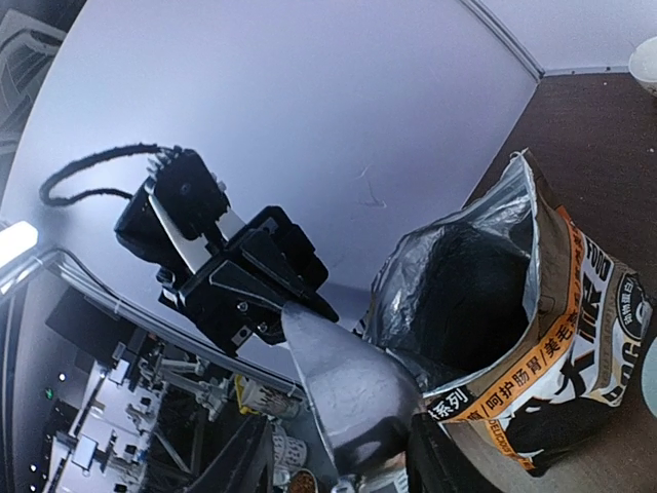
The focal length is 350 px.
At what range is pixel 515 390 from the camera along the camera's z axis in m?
0.200

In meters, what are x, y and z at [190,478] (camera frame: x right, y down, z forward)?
(-1.432, 2.337, 2.738)

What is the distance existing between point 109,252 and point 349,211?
1.791 ft

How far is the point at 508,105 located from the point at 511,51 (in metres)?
0.139

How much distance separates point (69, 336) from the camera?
68.3 centimetres

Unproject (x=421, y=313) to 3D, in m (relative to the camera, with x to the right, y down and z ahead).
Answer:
(0.072, 0.057, 0.276)

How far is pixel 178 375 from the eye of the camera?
1.258 metres

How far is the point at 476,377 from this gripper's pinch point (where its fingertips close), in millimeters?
140

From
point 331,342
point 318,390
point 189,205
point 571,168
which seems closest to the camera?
point 318,390

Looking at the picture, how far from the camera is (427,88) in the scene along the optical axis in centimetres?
68.5

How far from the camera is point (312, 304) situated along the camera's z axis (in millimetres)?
176

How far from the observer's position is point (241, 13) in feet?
1.865

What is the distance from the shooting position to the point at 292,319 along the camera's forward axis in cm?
14.3

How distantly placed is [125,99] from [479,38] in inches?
31.00

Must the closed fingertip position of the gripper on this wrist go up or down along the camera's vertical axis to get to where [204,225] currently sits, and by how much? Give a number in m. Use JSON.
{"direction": "up", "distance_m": 0.066}

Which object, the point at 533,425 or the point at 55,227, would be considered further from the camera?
the point at 55,227

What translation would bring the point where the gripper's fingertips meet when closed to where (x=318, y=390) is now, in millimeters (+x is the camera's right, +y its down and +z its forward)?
(-6, -9, 10)

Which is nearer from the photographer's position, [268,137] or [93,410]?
[268,137]

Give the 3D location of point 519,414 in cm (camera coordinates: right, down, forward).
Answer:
(12.7, 11.6, 19.5)

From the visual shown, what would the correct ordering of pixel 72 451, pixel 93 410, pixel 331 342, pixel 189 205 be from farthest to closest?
pixel 93 410, pixel 72 451, pixel 189 205, pixel 331 342

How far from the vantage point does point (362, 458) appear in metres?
0.089

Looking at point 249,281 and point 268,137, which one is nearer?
point 249,281

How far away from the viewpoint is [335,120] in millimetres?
676

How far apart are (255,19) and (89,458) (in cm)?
370.3

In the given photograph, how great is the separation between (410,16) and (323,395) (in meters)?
0.769

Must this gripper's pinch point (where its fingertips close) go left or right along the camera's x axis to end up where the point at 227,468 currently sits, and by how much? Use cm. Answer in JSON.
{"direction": "left", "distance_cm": 2.5}

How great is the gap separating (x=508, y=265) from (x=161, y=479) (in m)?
3.754
